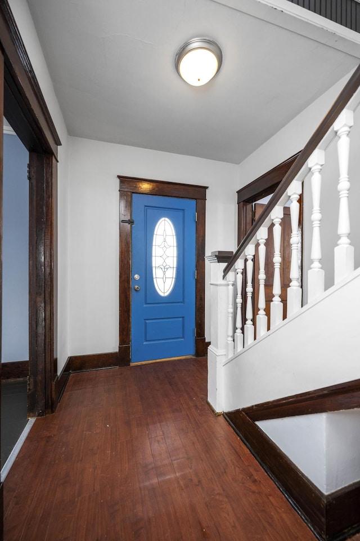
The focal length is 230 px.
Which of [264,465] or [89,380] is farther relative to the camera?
[89,380]

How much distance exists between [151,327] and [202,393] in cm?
100

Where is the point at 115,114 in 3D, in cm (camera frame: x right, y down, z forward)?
(-61, -148, 220)

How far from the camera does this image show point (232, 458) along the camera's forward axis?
4.56 feet

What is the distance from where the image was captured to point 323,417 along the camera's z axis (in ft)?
3.34

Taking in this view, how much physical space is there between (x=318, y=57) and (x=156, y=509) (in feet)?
9.37

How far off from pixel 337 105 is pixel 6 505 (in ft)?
7.54

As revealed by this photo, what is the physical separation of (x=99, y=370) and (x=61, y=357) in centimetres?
55

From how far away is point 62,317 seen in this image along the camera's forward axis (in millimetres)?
2262

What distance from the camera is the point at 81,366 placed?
2574 millimetres

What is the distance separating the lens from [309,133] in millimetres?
2086

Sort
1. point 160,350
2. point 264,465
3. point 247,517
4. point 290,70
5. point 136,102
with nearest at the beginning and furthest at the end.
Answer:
point 247,517, point 264,465, point 290,70, point 136,102, point 160,350

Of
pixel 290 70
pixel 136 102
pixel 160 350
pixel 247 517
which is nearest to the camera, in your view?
pixel 247 517

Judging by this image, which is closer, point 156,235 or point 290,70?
point 290,70

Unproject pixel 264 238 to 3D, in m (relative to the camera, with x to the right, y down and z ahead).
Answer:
(0.52, -0.20, 1.43)

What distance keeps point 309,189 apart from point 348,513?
208 cm

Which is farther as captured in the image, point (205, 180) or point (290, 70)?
point (205, 180)

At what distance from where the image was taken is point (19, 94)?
1.24 meters

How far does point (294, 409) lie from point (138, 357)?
2007mm

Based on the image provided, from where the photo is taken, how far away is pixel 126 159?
9.10ft

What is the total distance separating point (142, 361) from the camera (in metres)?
2.78

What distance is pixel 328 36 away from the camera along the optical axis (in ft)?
4.81

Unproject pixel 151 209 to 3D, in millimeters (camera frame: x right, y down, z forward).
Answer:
(-354, -739, 2842)
